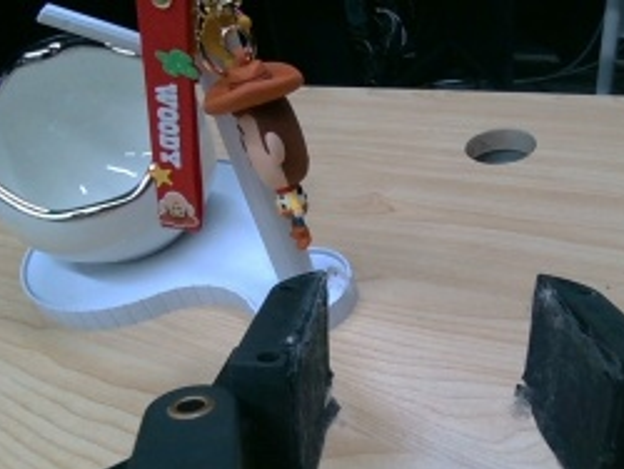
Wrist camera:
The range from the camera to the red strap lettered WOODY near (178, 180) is 22 centimetres.
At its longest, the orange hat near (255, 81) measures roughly 3 centimetres.
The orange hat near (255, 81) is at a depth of 18 centimetres.
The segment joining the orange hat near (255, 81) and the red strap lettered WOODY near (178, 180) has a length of 6 centimetres.
